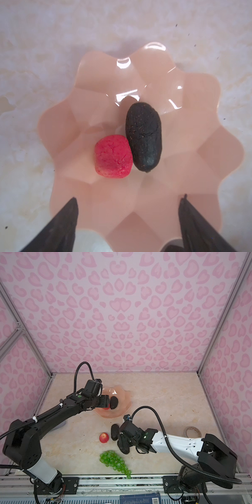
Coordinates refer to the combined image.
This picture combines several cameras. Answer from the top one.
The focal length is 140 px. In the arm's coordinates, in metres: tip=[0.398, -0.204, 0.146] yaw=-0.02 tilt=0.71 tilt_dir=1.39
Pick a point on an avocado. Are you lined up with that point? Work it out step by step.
Avocado: at (143, 136)
Spot straight below the gripper: (115, 182)
Gap right in the picture ≈ 0.033 m
Gap up in the picture ≈ 0.057 m
Picture right, in the arm's axes = (cos(yaw), sin(yaw)) = (cos(-0.02), sin(-0.02)) = (1.000, -0.020)
Picture up, in the arm's axes = (-sin(yaw), cos(yaw)) = (0.020, 1.000)
Move = gap right * picture right + gap up * picture up = 0.033 * (1.000, -0.020) + 0.057 * (0.020, 1.000) = (0.034, 0.056) m
New position = tip + move = (0.398, -0.204) + (0.034, 0.056) = (0.432, -0.148) m
Distance to move = sqrt(0.034^2 + 0.056^2) = 0.066 m
Lined up (within 0.02 m)? 0.066 >= 0.02, so no
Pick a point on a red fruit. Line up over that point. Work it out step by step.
Red fruit: at (114, 156)
Spot straight below the gripper: (115, 182)
Gap right in the picture ≈ -0.006 m
Gap up in the picture ≈ 0.033 m
Picture right, in the arm's axes = (cos(yaw), sin(yaw)) = (cos(-0.02), sin(-0.02)) = (1.000, -0.020)
Picture up, in the arm's axes = (-sin(yaw), cos(yaw)) = (0.020, 1.000)
Move = gap right * picture right + gap up * picture up = -0.006 * (1.000, -0.020) + 0.033 * (0.020, 1.000) = (-0.005, 0.033) m
New position = tip + move = (0.398, -0.204) + (-0.005, 0.033) = (0.393, -0.171) m
Distance to move = sqrt((-0.005)^2 + 0.033^2) = 0.033 m
Lined up to begin with (within 0.02 m)? 0.033 >= 0.02, so no
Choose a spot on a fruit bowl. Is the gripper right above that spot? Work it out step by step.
Fruit bowl: at (203, 166)
Spot straight below the gripper: (115, 182)
Gap right in the picture ≈ 0.125 m
Gap up in the picture ≈ 0.020 m
Picture right, in the arm's axes = (cos(yaw), sin(yaw)) = (cos(-0.02), sin(-0.02)) = (1.000, -0.020)
Picture up, in the arm's axes = (-sin(yaw), cos(yaw)) = (0.020, 1.000)
Move = gap right * picture right + gap up * picture up = 0.125 * (1.000, -0.020) + 0.020 * (0.020, 1.000) = (0.125, 0.018) m
New position = tip + move = (0.398, -0.204) + (0.125, 0.018) = (0.523, -0.186) m
Distance to move = sqrt(0.125^2 + 0.018^2) = 0.126 m
Lined up (within 0.02 m)? 0.126 >= 0.02, so no
